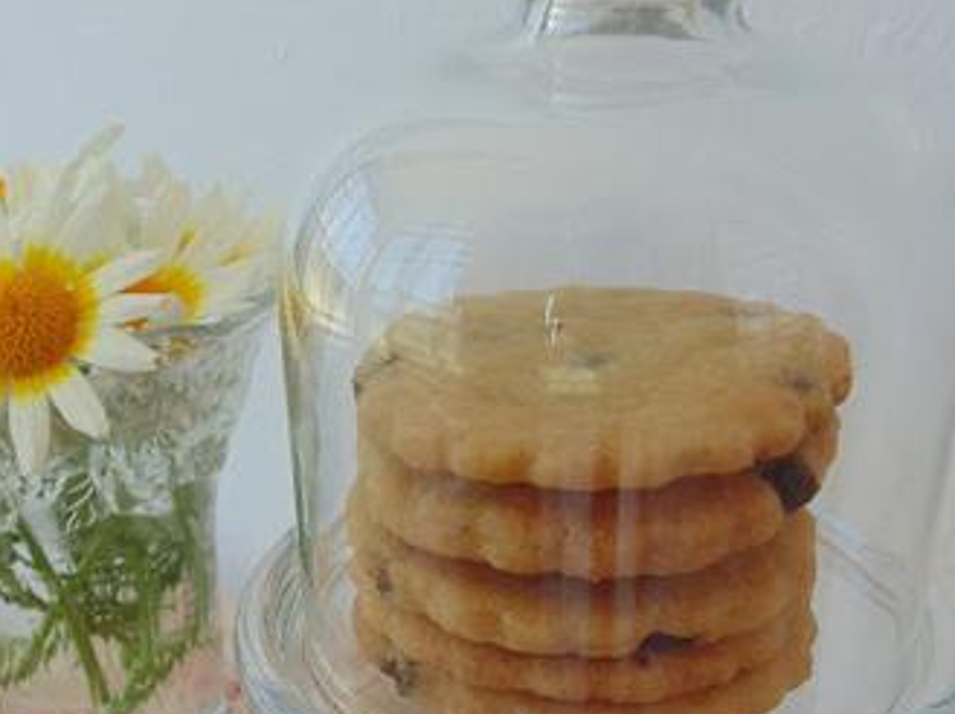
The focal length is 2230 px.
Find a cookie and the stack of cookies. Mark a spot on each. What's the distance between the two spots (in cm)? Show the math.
Cookie: pixel (599, 387), depth ≈ 31.3 cm
Stack of cookies: pixel (593, 509), depth ≈ 30.4 cm
Gap across the image ≈ 1.7 cm
Depth gap = 31.3 - 30.4 = 0.9 cm
Total distance = √(gap across the image² + depth gap²) = √(1.7² + 0.9²) = 1.9 cm
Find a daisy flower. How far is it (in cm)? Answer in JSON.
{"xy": [15, 317], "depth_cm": 35.1}
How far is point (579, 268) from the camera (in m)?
0.349
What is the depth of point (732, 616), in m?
0.304
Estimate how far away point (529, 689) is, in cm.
31.0
